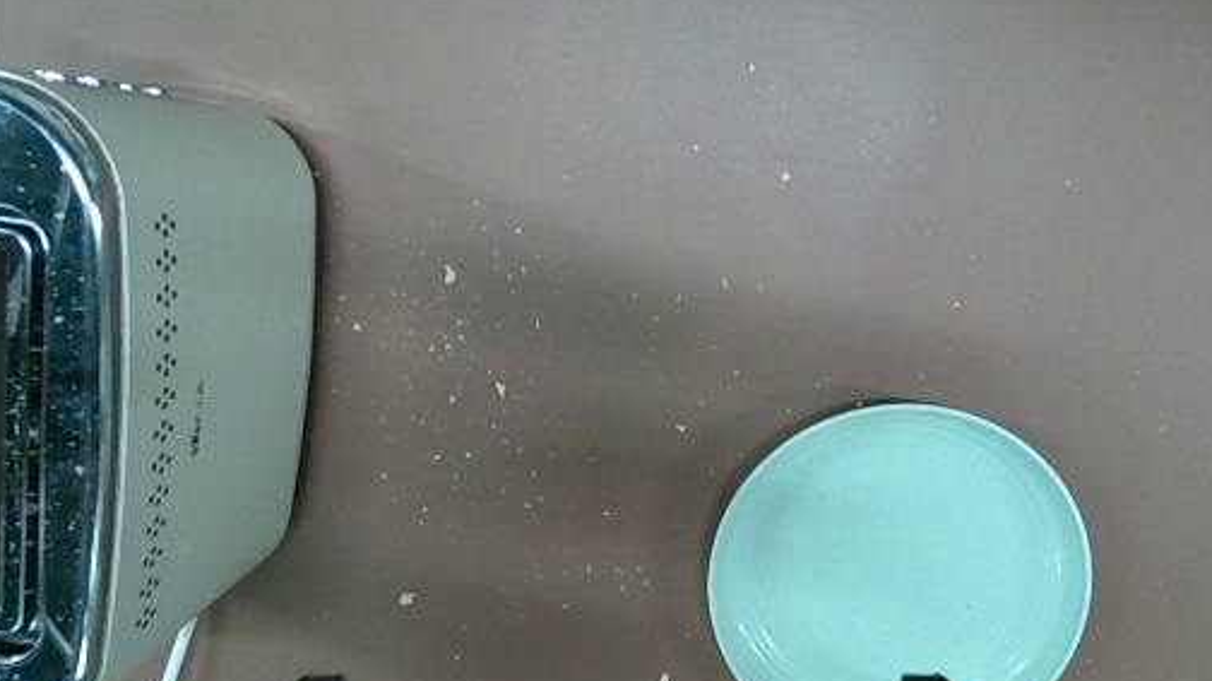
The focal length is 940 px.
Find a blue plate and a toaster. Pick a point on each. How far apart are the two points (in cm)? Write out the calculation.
Blue plate: pixel (905, 537), depth ≈ 50.1 cm
Toaster: pixel (114, 234), depth ≈ 31.4 cm
Gap across the image ≈ 34.3 cm
Depth gap = 50.1 - 31.4 = 18.7 cm
Distance = √(gap across the image² + depth gap²) = √(34.3² + 18.7²) = 39.1 cm
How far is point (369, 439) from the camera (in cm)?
50.7
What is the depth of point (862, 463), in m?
0.49
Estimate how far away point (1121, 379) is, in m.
0.49
